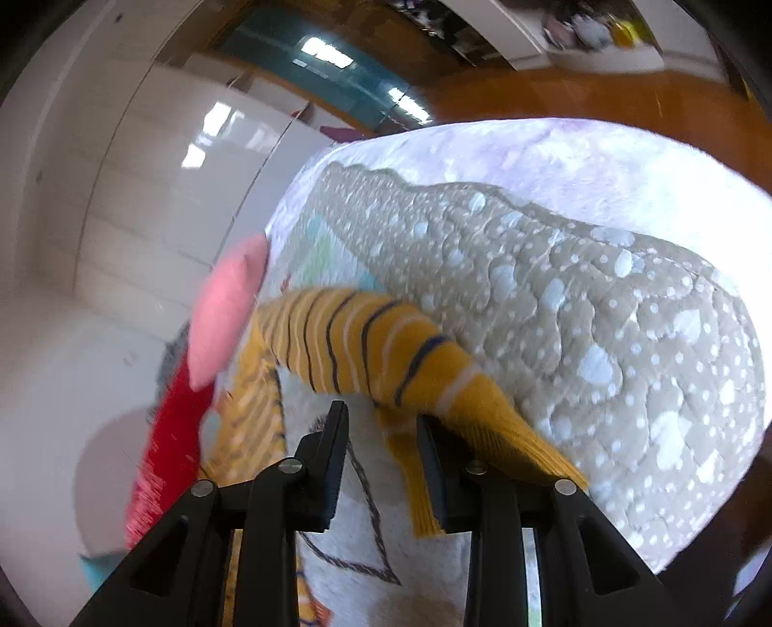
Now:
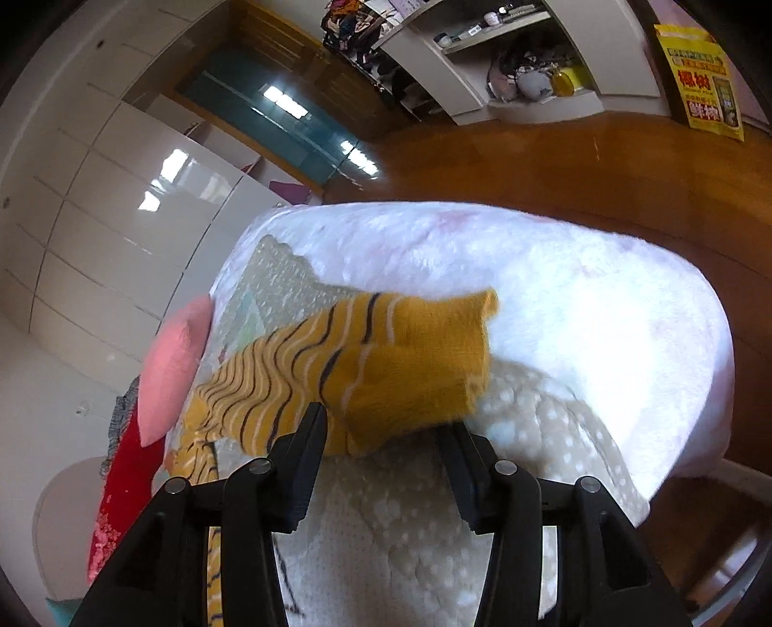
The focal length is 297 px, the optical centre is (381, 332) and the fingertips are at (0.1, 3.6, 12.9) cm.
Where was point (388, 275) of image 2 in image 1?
[509, 170]
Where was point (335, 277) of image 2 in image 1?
[436, 179]
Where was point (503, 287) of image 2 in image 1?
[653, 179]
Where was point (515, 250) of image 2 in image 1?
[653, 150]
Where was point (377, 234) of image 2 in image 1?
[482, 137]
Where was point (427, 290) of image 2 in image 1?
[567, 179]
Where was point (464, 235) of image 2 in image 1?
[592, 134]
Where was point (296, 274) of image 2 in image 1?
[380, 185]
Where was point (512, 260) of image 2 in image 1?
[653, 157]
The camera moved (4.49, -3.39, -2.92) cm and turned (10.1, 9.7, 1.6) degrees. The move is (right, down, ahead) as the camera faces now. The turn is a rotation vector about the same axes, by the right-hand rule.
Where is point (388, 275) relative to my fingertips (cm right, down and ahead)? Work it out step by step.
Same point in image 1: (509, 170)
Lens distortion: too large to triangulate
Depth ≈ 21.0 cm
Right of the camera = (x - centre x) * depth / focal length = (388 - 381) * 21.0 / 297 = 0.5 cm
Down from the camera = (y - centre y) * depth / focal length = (275 - 332) * 21.0 / 297 = -4.0 cm
Offset = (right, down, depth) - fingertips = (0.5, -4.0, 21.0) - (0.1, 3.6, 12.9) = (0.4, -7.6, 8.1) cm
Between the fingers? no
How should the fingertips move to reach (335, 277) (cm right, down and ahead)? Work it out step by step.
Same point in image 1: (436, 179)
Lens distortion: too large to triangulate
Depth ≈ 26.8 cm
Right of the camera = (x - centre x) * depth / focal length = (335 - 381) * 26.8 / 297 = -4.2 cm
Down from the camera = (y - centre y) * depth / focal length = (277 - 332) * 26.8 / 297 = -5.0 cm
Offset = (right, down, depth) - fingertips = (-4.2, -5.0, 26.8) - (0.1, 3.6, 12.9) = (-4.3, -8.6, 13.9) cm
Between the fingers? no
